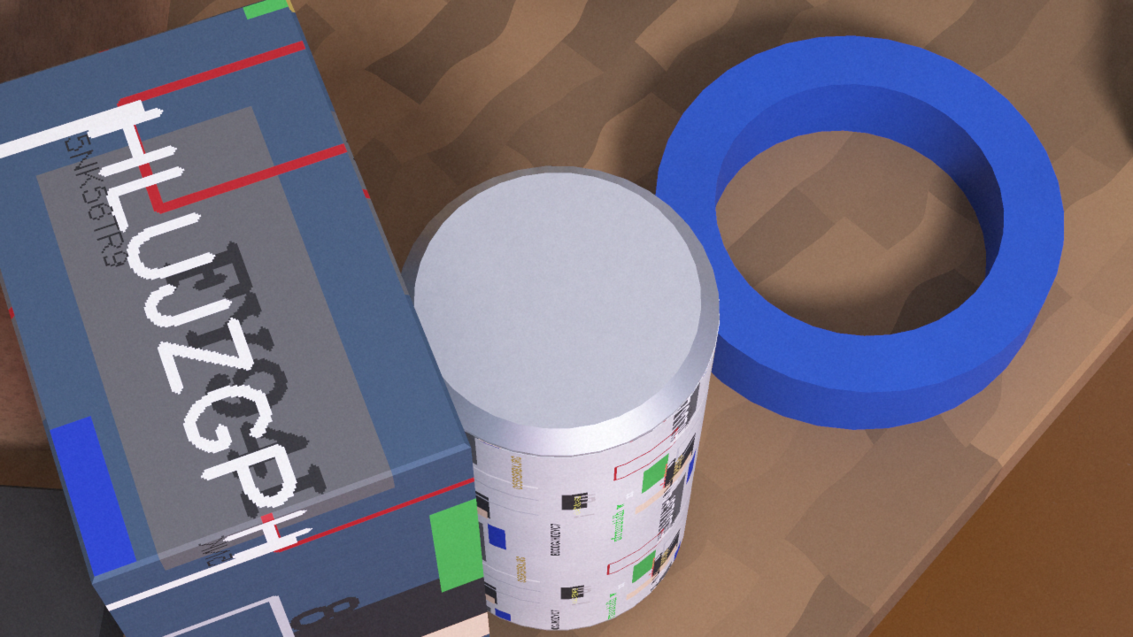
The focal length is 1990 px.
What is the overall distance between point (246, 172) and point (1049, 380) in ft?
0.849

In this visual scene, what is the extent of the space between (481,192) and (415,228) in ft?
0.451

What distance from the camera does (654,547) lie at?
46.5cm

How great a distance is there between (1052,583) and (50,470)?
833 mm

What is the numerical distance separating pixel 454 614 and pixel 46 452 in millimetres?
164

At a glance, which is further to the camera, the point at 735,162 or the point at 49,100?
the point at 735,162

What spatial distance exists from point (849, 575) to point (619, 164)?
0.437 feet

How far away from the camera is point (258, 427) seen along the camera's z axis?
330 mm

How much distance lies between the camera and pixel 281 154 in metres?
0.353

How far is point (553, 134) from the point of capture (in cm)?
56.1

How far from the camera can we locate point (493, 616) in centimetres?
49.8

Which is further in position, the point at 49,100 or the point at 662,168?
the point at 662,168

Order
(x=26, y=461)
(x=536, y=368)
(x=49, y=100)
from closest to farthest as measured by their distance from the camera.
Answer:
1. (x=49, y=100)
2. (x=536, y=368)
3. (x=26, y=461)

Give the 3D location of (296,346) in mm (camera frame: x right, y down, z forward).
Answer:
(-46, 5, 336)

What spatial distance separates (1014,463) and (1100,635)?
70.8cm

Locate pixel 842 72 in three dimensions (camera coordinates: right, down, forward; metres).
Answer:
(0.075, -0.067, 0.542)

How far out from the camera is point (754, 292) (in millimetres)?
512

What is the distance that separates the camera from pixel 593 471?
0.400 meters

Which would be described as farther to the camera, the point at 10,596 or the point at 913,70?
the point at 913,70

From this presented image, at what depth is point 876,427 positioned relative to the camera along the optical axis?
0.521 m

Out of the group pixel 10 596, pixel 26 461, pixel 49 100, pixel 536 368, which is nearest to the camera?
pixel 49 100

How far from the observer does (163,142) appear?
35.4 centimetres

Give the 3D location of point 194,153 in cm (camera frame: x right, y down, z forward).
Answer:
(-6.6, -2.9, 35.3)
